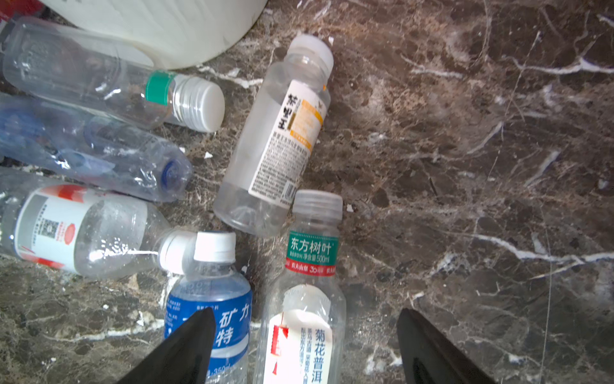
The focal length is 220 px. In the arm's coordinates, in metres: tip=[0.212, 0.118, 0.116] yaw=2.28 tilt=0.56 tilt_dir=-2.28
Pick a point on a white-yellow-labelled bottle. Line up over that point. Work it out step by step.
White-yellow-labelled bottle: pixel (287, 141)
Where the gripper would land: (309, 281)
Gap right in the picture ≈ -0.016 m
Gap up in the picture ≈ 0.094 m
Picture right, in the arm's axes = (cos(yaw), sin(yaw)) = (cos(2.28), sin(2.28)) = (-0.651, 0.759)
Picture up, in the arm's axes = (-sin(yaw), cos(yaw)) = (-0.759, -0.651)
Move = gap right × picture right + gap up × picture up = -0.016 × (-0.651, 0.759) + 0.094 × (-0.759, -0.651) = (-0.061, -0.073) m
New position = tip + move = (0.212, 0.118) + (-0.061, -0.073) = (0.151, 0.045) m
Distance to move = √((-0.061)² + (-0.073)²) = 0.095 m
Lined up to begin with (within 0.02 m)? 0.095 ≥ 0.02, so no
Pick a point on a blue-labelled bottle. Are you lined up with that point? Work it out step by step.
Blue-labelled bottle: pixel (213, 299)
Where the gripper would land: (309, 281)
Gap right in the picture ≈ -0.068 m
Gap up in the picture ≈ -0.010 m
Picture right, in the arm's axes = (cos(yaw), sin(yaw)) = (cos(2.28), sin(2.28)) = (-0.651, 0.759)
Picture up, in the arm's axes = (-sin(yaw), cos(yaw)) = (-0.759, -0.651)
Move = gap right × picture right + gap up × picture up = -0.068 × (-0.651, 0.759) + (-0.010) × (-0.759, -0.651) = (0.052, -0.045) m
New position = tip + move = (0.212, 0.118) + (0.052, -0.045) = (0.264, 0.073) m
Distance to move = √(0.052² + (-0.045)²) = 0.069 m
Lined up (within 0.02 m)? 0.069 ≥ 0.02, so no
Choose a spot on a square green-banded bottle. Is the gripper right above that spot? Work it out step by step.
Square green-banded bottle: pixel (100, 83)
Where the gripper would land: (309, 281)
Gap right in the picture ≈ -0.162 m
Gap up in the picture ≈ 0.140 m
Picture right, in the arm's axes = (cos(yaw), sin(yaw)) = (cos(2.28), sin(2.28)) = (-0.651, 0.759)
Picture up, in the arm's axes = (-sin(yaw), cos(yaw)) = (-0.759, -0.651)
Move = gap right × picture right + gap up × picture up = -0.162 × (-0.651, 0.759) + 0.140 × (-0.759, -0.651) = (-0.001, -0.214) m
New position = tip + move = (0.212, 0.118) + (-0.001, -0.214) = (0.211, -0.096) m
Distance to move = √((-0.001)² + (-0.214)²) = 0.214 m
Lined up (within 0.02 m)? 0.214 ≥ 0.02, so no
